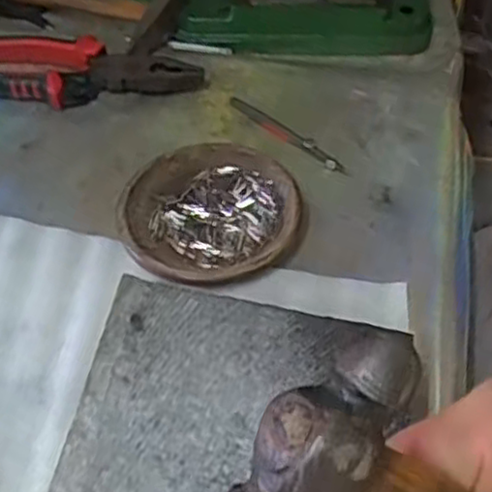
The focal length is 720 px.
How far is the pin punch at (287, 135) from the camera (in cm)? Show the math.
Endpoints: (230, 99), (345, 171)
Actual size ≈ 9.7 cm
Apparent size = √((345 - 230)² + (171 - 99)²) = 136 px
Distance from the camera = focal length · actual size / apparent size = 720 · 9.7 / 136 = 51.4 cm
